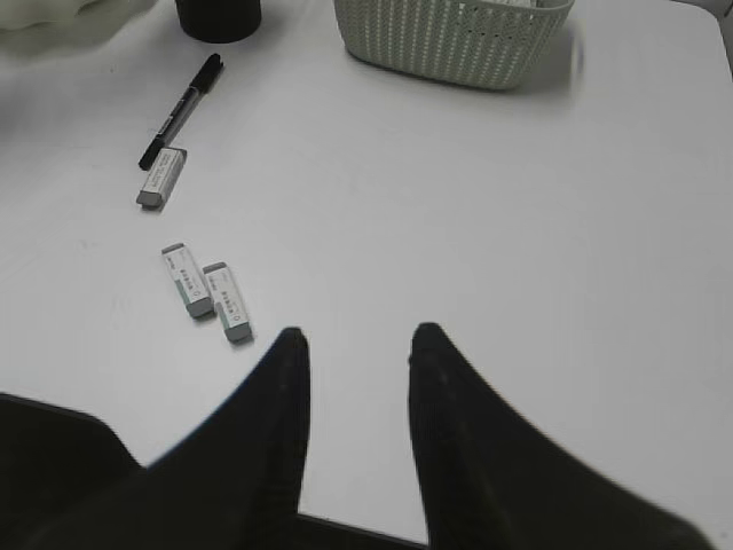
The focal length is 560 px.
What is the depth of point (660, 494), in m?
0.32
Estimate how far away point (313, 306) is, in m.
0.37
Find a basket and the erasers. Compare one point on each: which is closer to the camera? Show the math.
Basket: pixel (452, 34), depth ≈ 45.8 cm
Erasers: pixel (203, 292), depth ≈ 36.3 cm
Depths: 36.3 < 45.8
Answer: erasers
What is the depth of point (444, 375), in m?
0.10
